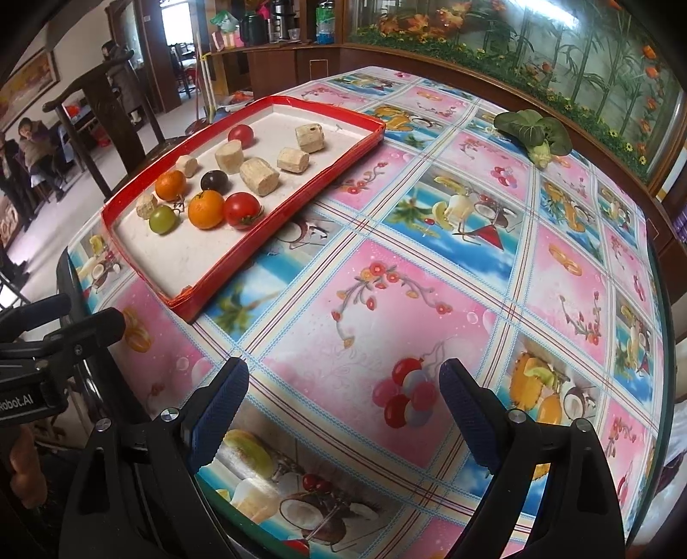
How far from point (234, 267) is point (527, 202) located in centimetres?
31.8

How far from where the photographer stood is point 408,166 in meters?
0.26

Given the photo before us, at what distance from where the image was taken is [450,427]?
135mm

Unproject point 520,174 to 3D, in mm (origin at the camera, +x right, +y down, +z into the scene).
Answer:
(249, -155, 280)

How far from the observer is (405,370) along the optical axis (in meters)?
0.15

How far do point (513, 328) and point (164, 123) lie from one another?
339.8 centimetres

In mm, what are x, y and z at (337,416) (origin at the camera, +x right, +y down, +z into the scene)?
(-2, 74, 139)

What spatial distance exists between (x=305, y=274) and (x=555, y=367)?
0.21m

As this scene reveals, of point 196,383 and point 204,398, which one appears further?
point 196,383

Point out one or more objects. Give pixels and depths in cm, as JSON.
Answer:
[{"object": "patterned fruit tablecloth", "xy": [430, 275], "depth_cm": 19.1}, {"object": "green tomato", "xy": [162, 220], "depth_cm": 19.2}, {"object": "green leafy vegetable", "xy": [532, 131], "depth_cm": 27.9}, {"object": "dark plum", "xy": [214, 181], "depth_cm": 21.5}]

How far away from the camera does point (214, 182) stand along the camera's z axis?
215 millimetres

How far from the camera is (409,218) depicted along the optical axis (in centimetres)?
22.1

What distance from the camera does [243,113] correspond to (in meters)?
0.29

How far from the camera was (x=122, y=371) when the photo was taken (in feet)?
0.46

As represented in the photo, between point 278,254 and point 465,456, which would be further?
point 278,254

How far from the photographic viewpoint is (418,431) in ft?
0.44

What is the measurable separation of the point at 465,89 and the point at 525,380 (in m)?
1.26

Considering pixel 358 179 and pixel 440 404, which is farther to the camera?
pixel 358 179
